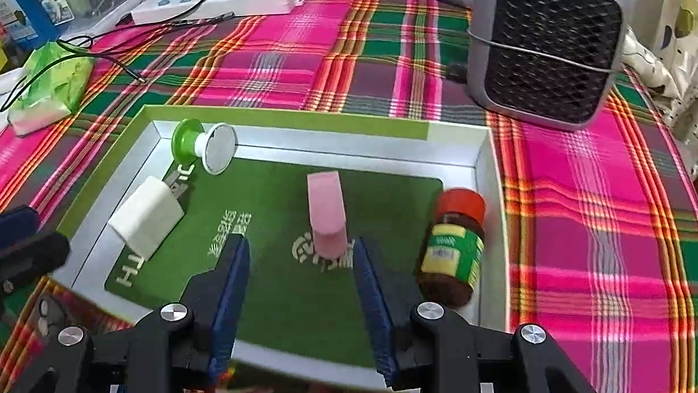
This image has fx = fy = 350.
The length of the pink clip is what? I need it in mm. -> Around 47 mm.
Tell me how wide the pink clip is. I need it in mm. -> Around 17 mm.
